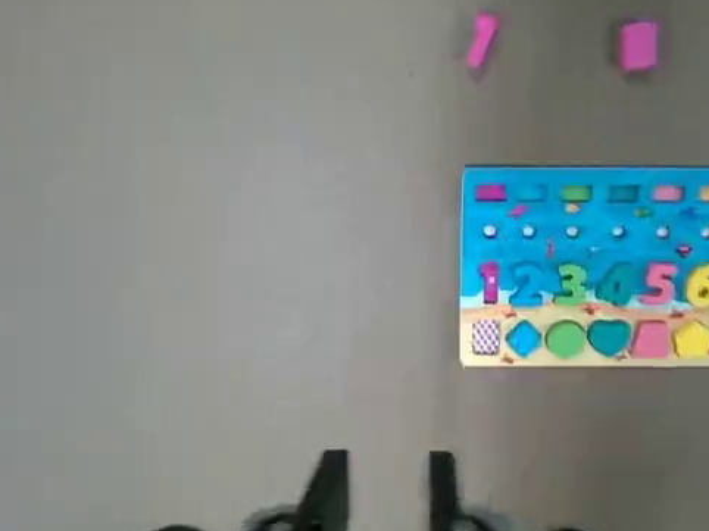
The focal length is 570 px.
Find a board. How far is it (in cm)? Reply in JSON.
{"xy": [596, 266], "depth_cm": 49.2}
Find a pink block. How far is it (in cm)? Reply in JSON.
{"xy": [639, 37], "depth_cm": 43.0}
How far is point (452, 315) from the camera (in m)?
0.509
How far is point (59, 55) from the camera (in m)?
0.442
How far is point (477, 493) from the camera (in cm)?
56.7
